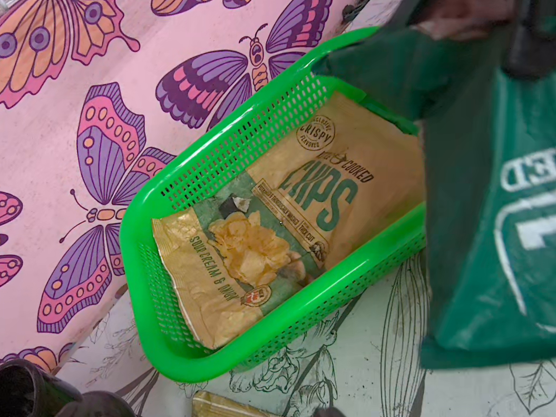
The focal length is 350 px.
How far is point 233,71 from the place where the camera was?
1.771 ft

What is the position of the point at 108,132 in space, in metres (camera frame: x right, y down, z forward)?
(-0.222, -0.093, 0.431)

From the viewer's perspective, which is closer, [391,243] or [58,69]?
[391,243]

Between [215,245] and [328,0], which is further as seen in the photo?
[328,0]

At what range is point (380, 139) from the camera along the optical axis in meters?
0.394

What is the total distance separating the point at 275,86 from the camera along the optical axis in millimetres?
436

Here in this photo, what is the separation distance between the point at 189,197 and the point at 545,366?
0.354 m

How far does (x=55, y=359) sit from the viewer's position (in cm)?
45.9

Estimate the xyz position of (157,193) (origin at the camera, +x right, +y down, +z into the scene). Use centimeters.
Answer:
(-15.2, -1.7, 41.9)

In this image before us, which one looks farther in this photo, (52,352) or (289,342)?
(52,352)

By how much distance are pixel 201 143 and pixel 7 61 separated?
22.7 centimetres

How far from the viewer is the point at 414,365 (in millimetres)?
308

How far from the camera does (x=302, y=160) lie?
0.430m

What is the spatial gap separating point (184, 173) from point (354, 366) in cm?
26.9

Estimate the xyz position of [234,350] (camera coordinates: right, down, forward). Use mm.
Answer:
(-34, 99, 259)

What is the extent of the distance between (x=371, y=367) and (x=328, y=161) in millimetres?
192

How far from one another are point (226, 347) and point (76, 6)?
38.2cm

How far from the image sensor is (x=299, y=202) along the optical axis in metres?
0.389

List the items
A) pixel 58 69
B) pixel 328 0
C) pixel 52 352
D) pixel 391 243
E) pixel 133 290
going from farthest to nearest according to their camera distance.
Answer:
pixel 328 0 > pixel 52 352 > pixel 58 69 > pixel 133 290 > pixel 391 243

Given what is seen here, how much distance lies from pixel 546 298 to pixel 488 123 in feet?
0.196

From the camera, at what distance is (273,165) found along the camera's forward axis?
0.437 meters

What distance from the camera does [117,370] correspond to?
1.305 ft

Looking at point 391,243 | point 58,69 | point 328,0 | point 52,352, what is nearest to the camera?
point 391,243
